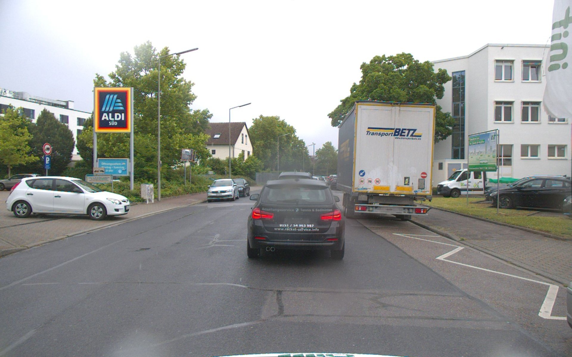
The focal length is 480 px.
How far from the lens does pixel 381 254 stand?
963cm

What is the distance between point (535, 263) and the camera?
366 inches

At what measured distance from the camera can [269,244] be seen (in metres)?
7.91

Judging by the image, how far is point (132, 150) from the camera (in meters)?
33.8

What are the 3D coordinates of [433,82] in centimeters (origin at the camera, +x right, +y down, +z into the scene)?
(1351, -841, 4570)

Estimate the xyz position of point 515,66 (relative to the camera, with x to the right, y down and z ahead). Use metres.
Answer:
(20.38, -9.48, 43.63)

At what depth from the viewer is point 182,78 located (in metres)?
40.5

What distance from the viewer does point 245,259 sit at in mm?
8640

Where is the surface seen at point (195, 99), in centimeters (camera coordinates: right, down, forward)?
(-785, -603, 3979)

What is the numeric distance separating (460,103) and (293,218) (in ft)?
169

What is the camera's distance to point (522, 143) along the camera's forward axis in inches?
1721

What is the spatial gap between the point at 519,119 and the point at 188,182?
29.9 m

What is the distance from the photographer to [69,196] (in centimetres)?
1741

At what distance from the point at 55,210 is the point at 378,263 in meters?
13.5

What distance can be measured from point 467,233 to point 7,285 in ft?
36.5

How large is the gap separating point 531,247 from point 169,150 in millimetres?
32614

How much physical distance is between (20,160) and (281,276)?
2146 inches

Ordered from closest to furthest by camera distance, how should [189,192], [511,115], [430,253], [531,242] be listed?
[430,253]
[531,242]
[189,192]
[511,115]

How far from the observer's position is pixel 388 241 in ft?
38.8

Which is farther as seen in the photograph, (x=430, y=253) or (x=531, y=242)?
(x=531, y=242)

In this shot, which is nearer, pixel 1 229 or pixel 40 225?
pixel 1 229

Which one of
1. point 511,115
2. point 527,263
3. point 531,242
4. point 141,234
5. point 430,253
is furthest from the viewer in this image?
point 511,115
